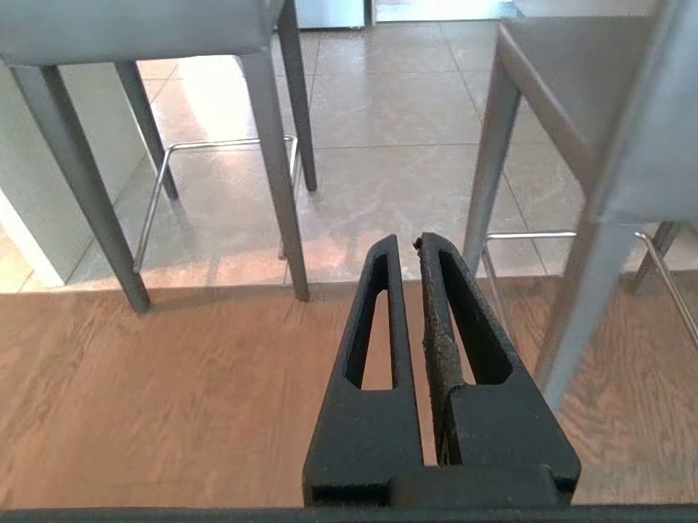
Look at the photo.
Of the surface at (473, 228) and the surface at (101, 86), the camera is farther from the surface at (101, 86).
Between the surface at (223, 129) and the surface at (615, 452), the one closer to the camera is the surface at (615, 452).
Between the surface at (221, 269) and the surface at (465, 22), the one more in the foreground is the surface at (221, 269).
The camera's distance to the surface at (503, 131) comes out to 0.708 meters.
The distance from the surface at (221, 269) to the surface at (223, 129) is 0.688 meters.
The actual distance between the surface at (465, 22) and the surface at (615, 452) is close to 2.188 meters.
